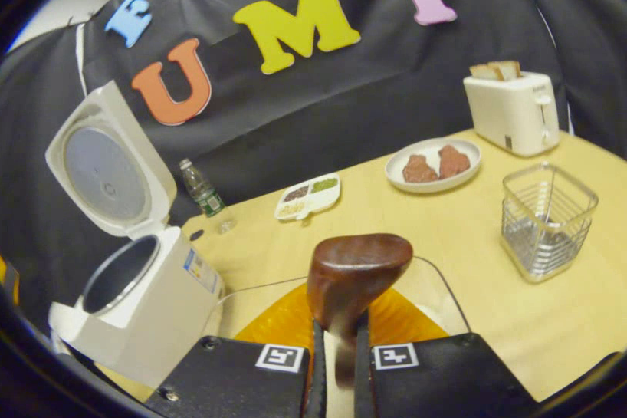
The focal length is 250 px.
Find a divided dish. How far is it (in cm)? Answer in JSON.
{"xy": [307, 196], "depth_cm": 58.4}
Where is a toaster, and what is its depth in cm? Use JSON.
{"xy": [513, 109], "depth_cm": 34.8}
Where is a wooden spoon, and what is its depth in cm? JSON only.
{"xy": [357, 273], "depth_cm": 6.6}
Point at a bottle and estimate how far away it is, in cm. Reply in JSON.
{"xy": [201, 189], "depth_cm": 53.5}
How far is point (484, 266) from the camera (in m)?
0.240
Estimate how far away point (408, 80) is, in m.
0.710
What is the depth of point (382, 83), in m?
0.721
